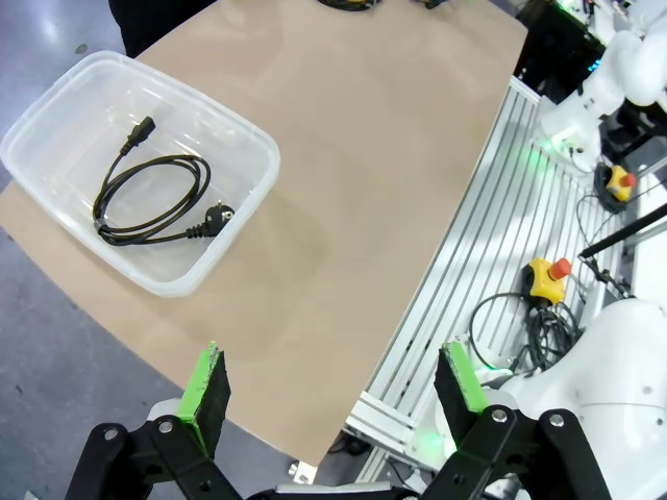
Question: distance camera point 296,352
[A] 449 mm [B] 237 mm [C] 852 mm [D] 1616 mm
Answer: A

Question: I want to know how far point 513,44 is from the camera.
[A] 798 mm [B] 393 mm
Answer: A

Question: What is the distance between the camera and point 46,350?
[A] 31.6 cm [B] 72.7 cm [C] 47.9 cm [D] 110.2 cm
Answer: D

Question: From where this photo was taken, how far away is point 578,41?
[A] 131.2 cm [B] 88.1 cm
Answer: A

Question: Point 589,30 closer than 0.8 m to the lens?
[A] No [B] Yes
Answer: A

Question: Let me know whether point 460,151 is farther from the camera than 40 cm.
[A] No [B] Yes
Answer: B

